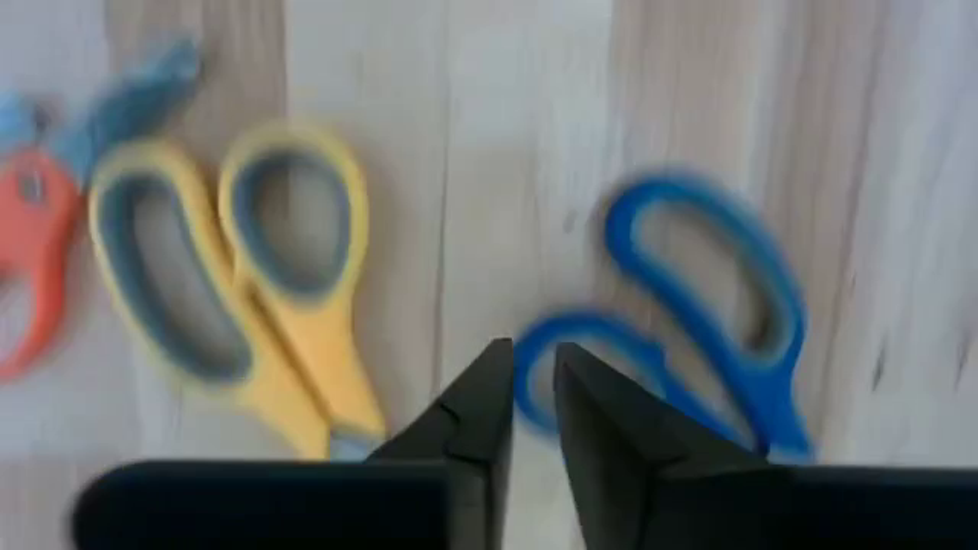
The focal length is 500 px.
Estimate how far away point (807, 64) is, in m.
0.141
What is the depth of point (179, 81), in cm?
13.1
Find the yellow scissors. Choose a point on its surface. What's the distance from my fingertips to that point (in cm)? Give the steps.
Where the fingertips would meet: at (536, 362), depth ≈ 10.9 cm
Yellow scissors: at (294, 376), depth ≈ 14.2 cm
Forward = object depth − fingertip depth = 14.2 − 10.9 = 3.3 cm
Right of the fingertips ≈ -6.6 cm
Down from the fingertips ≈ 1.0 cm
Total distance = √(forward² + right² + down²) = √(3.3² + (-6.6)² + 1.0²) = 7.4 cm
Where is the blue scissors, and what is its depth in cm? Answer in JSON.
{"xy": [755, 372], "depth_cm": 14.2}
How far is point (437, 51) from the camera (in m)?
0.136
